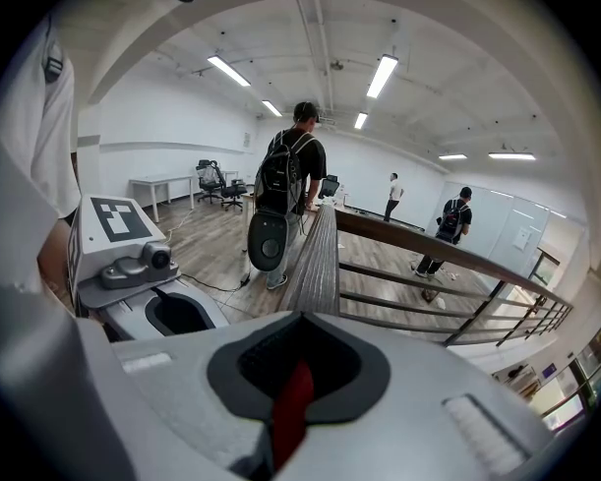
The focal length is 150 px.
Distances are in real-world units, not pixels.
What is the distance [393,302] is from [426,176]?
6.150 metres

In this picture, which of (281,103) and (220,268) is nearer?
(220,268)

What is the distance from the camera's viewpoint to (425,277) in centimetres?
195.6

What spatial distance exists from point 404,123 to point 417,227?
3.771 metres

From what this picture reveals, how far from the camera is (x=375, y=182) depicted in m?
4.813

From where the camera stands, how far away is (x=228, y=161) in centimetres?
427.5

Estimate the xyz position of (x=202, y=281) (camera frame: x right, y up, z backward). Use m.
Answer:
(-0.930, -0.390, -1.241)

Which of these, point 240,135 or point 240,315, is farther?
point 240,135

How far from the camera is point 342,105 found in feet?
11.299

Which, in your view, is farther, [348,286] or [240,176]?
[240,176]

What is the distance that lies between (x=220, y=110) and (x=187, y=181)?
7.238 feet

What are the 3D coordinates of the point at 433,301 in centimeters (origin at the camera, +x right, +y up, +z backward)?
(175.4, -80.7, -150.2)

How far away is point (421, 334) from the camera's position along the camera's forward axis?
3.555 ft

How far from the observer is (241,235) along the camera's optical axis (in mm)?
2183

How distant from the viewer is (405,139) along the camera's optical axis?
378.3 centimetres

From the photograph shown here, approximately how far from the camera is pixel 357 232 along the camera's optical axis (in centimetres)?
53.6

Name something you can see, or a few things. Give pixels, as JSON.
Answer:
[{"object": "backpack", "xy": [293, 175]}]

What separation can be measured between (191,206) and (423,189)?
7.202 metres
